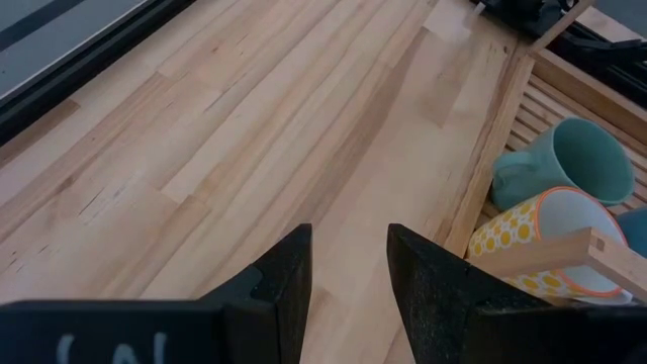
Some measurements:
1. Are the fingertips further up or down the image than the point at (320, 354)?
up
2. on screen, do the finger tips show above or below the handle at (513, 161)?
below
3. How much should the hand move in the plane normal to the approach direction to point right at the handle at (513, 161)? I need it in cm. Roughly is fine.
17 cm to the right and 3 cm down
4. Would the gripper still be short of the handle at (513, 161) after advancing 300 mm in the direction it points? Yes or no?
no
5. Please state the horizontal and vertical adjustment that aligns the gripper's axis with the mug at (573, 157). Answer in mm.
251 mm to the right and 34 mm down
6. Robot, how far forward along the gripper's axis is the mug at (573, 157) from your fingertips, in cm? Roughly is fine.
24 cm
